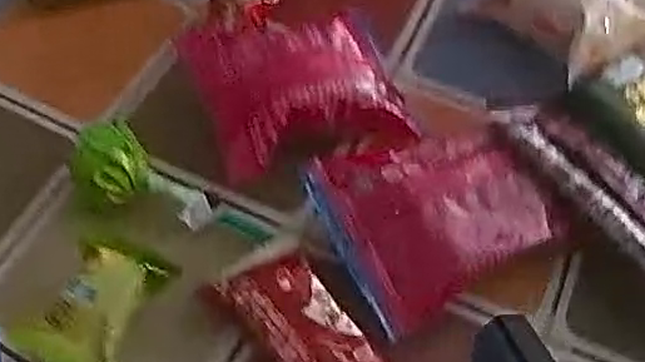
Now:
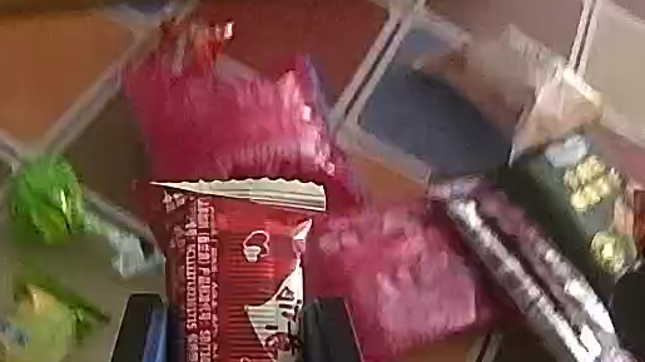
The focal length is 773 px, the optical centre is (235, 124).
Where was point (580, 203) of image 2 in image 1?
[644, 118]
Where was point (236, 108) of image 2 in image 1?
[288, 53]
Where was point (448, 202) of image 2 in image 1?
[510, 126]
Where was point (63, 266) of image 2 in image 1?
[131, 224]
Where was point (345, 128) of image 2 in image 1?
[400, 73]
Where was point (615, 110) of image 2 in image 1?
out of view
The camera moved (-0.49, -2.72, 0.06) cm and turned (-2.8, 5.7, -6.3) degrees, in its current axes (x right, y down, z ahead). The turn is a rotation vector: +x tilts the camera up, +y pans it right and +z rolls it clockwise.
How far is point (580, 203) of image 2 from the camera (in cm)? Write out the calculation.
Match in image 1: (644, 118)
Lens distortion: too large to triangulate
Depth: about 24.7 cm
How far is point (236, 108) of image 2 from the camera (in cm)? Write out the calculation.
Match in image 1: (288, 53)
Lens distortion: small
Without the rotation = (288, 53) rotated by (2.8, -5.7, 6.3) degrees = (221, 17)
Shift in y = 17 - 108 = -91 px
Pixels from centre = 17 - 124 = -107 px
Depth = (focal length * move down - pixels from centre * move ahead) / shift = (773 * (-2.72) - (-107) * 0.06) / (-91) = (-2102.56 - (-6.42)) / (-91) = -2096.14 / (-91) = 23.0 cm
